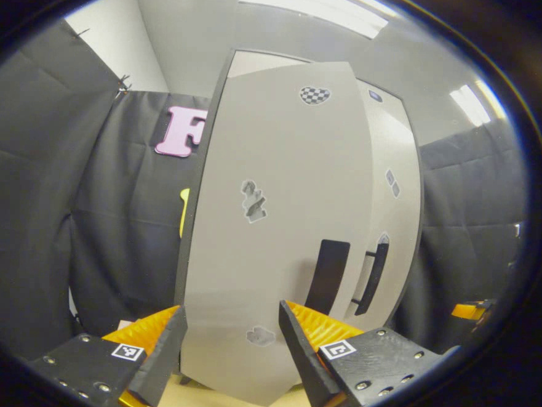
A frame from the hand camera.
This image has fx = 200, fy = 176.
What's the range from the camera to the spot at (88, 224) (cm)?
Approximately 63.0 cm.
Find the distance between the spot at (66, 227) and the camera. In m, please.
Approximately 0.534 m.
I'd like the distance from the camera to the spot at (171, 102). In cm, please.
Approximately 94.8 cm.
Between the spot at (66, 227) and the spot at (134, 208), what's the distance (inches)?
Approximately 15.2 in.
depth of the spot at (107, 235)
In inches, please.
Approximately 26.7 in.
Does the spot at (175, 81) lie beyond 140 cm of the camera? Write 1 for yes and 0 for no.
1
